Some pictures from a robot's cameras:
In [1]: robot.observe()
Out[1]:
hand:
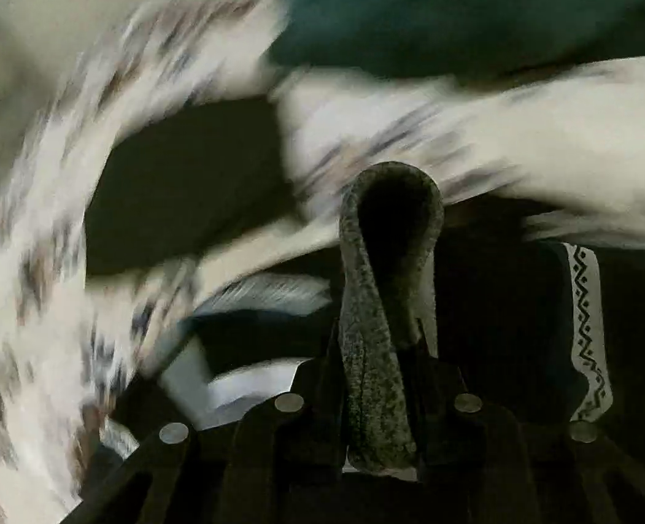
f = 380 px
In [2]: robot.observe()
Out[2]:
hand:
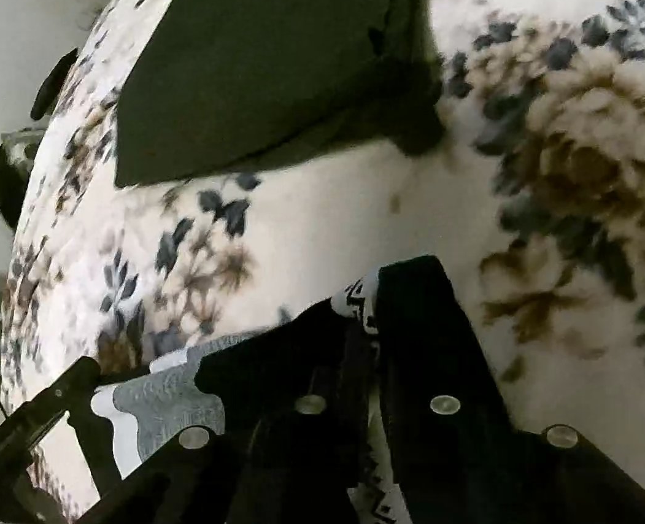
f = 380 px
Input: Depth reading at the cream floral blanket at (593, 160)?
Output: 15.4 cm
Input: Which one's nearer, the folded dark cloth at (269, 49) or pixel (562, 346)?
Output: pixel (562, 346)
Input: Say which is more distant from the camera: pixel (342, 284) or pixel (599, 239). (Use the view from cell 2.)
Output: pixel (342, 284)
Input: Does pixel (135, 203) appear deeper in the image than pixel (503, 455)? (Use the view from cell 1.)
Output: yes
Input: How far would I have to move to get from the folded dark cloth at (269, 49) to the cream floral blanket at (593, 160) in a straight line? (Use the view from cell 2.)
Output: 22.0 cm
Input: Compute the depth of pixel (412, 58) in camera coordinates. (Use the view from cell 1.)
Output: 32.4 cm
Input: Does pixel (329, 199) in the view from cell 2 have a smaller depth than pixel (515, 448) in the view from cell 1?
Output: no
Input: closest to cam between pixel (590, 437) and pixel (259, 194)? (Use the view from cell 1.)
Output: pixel (590, 437)
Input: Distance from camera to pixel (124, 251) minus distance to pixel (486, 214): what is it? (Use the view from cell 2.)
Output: 16.6 cm
